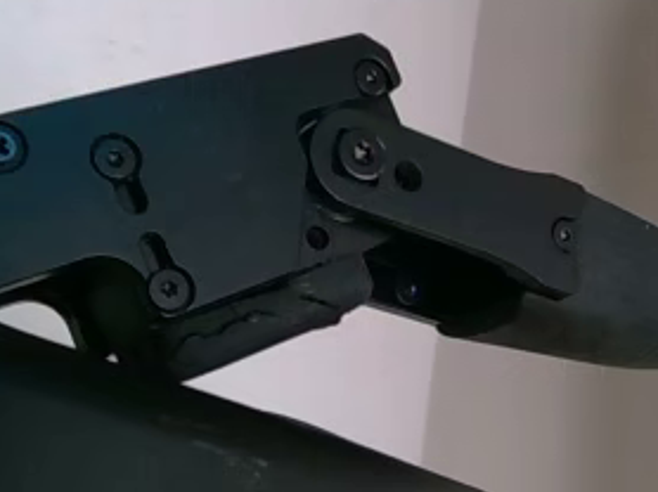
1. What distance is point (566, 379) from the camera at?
Around 75.2 centimetres.
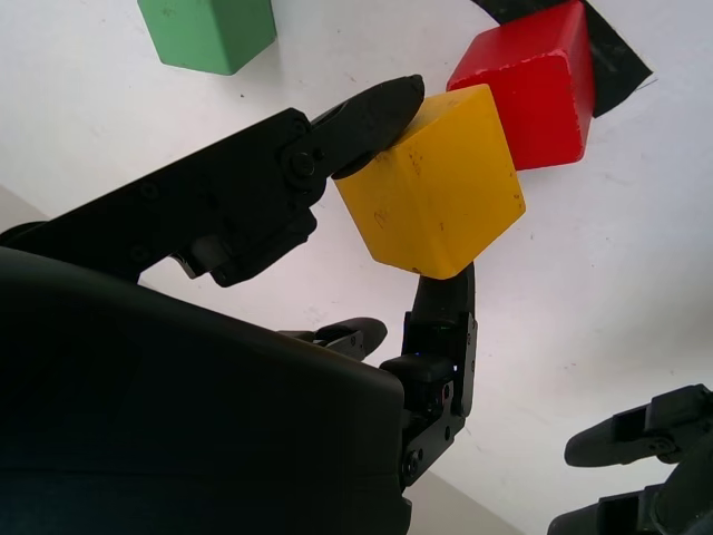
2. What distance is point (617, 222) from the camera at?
Around 24.8 centimetres.
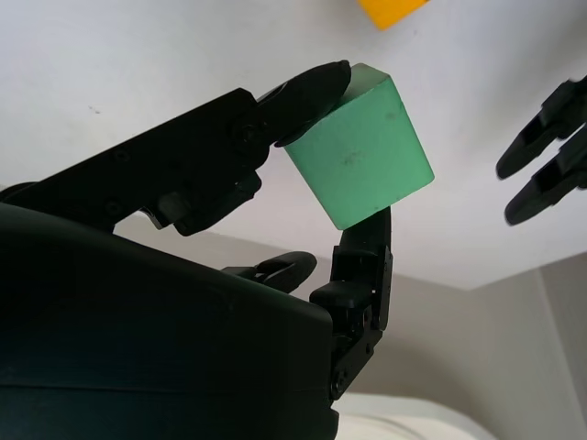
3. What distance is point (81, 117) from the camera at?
Around 42.5 centimetres.
